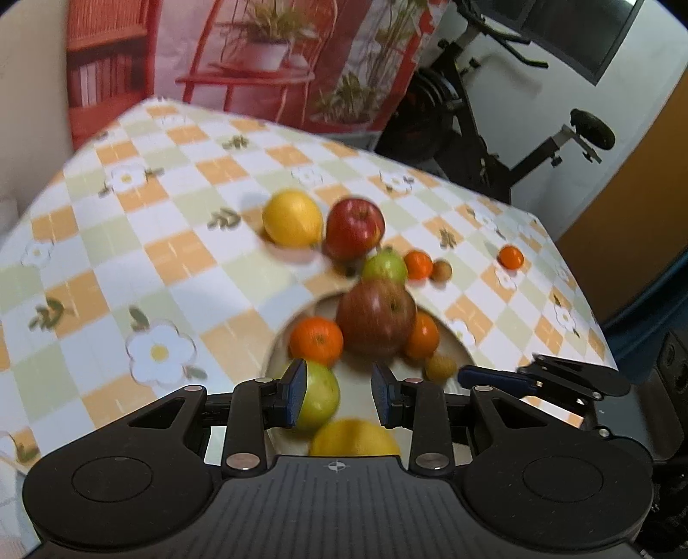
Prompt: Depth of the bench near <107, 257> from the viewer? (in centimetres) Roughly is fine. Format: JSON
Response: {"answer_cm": 24}

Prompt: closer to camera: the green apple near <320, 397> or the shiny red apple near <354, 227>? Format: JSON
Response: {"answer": "green apple"}

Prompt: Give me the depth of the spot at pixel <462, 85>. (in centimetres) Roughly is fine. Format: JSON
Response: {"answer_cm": 109}

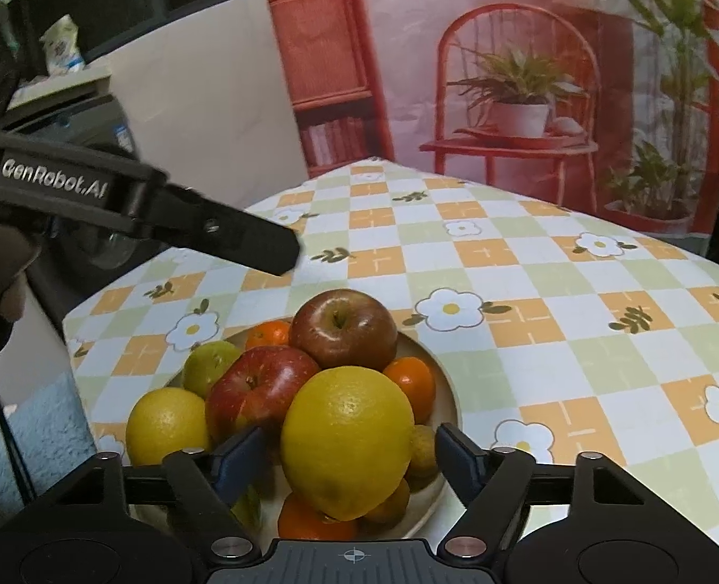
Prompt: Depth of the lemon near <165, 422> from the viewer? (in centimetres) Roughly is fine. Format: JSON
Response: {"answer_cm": 18}

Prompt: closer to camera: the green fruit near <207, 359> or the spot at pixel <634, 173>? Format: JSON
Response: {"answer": "green fruit near <207, 359>"}

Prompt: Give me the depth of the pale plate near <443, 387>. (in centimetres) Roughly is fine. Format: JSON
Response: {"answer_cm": 22}

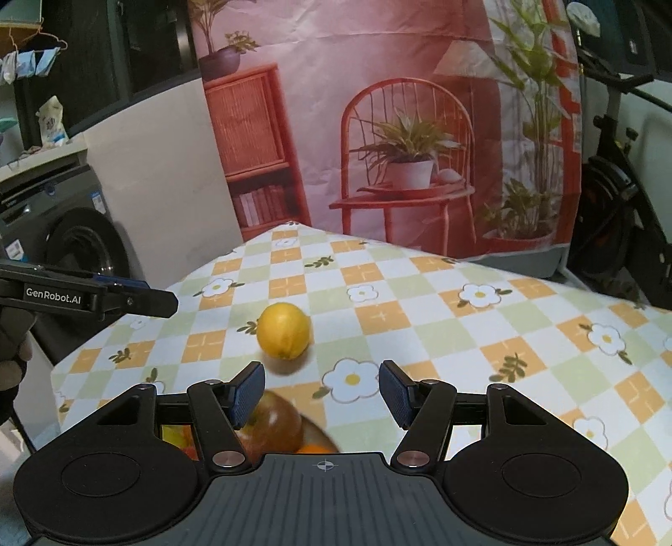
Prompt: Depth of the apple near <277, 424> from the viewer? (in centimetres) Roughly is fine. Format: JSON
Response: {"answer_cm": 20}

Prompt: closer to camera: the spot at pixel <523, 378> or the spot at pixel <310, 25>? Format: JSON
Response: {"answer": "spot at pixel <523, 378>"}

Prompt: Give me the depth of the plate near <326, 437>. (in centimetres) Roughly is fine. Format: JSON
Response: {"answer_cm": 21}

